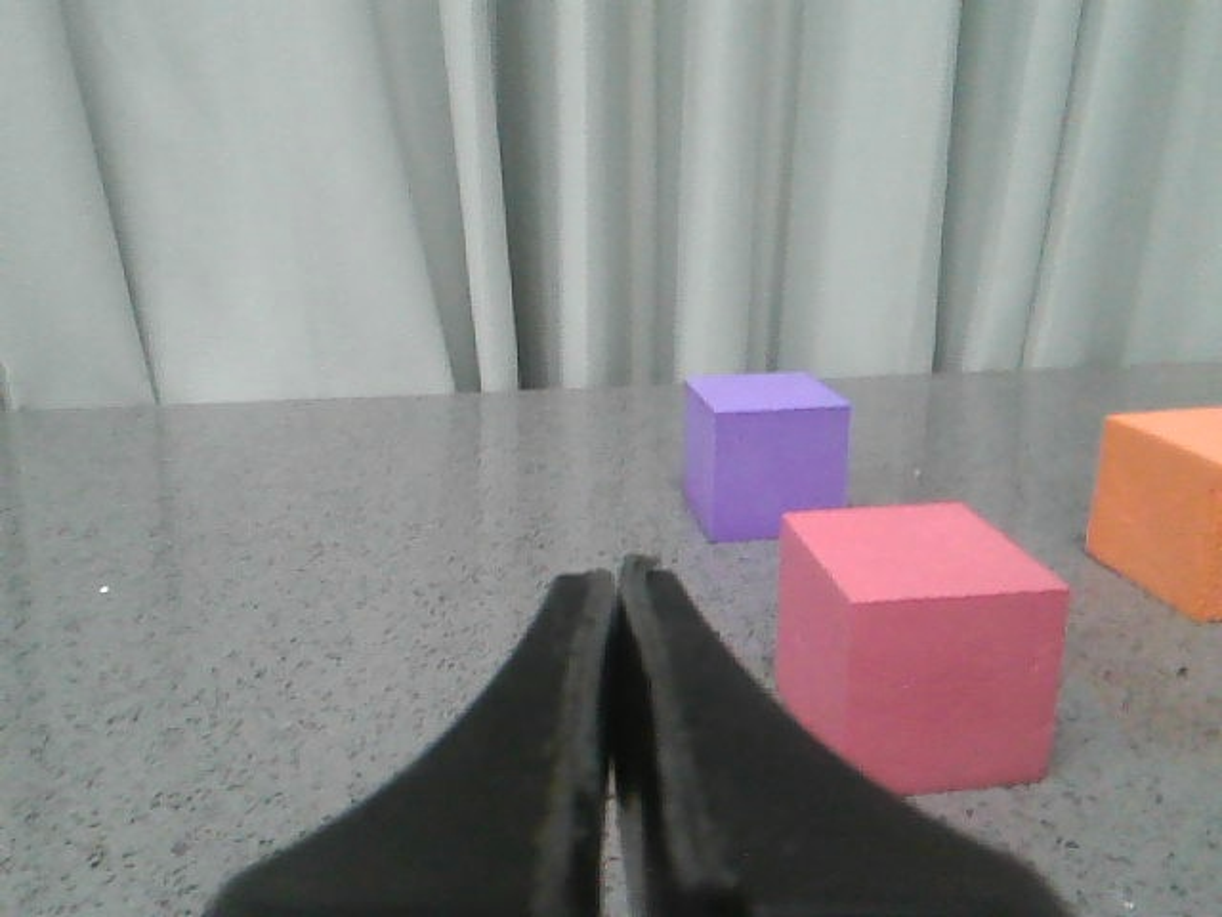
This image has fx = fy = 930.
[request] From the camera's viewpoint, would 'go left of the pink-red cube located at column 923, row 625' be a good hint for finding the orange cube located at column 1156, row 514?
[reply] No
[request] After the pink-red cube located at column 923, row 625 and the orange cube located at column 1156, row 514 trade places, the orange cube located at column 1156, row 514 ends up on which side of where it started in the image, right or left?
[reply] Left
[request] If the camera focused exactly on the orange cube located at column 1156, row 514, would the pink-red cube located at column 923, row 625 be blurred because it lies behind the focus or in front of the focus?
[reply] In front of the focus
